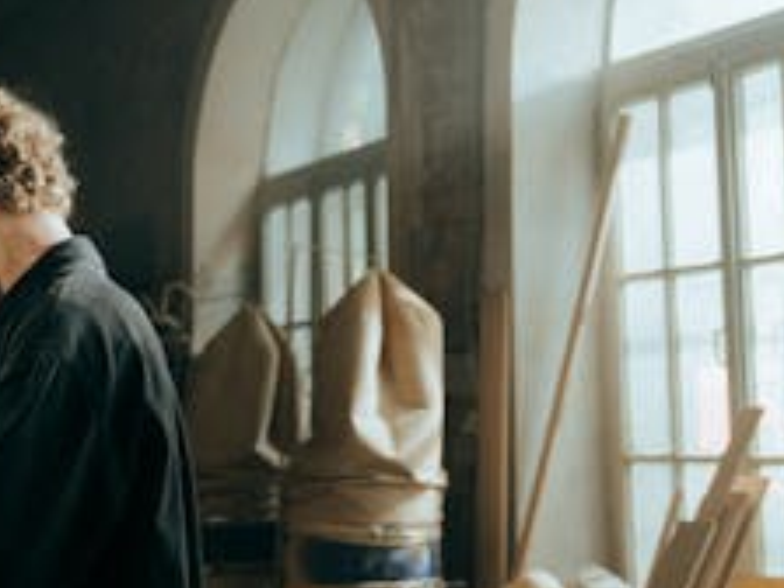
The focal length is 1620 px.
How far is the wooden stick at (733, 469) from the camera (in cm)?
311.7
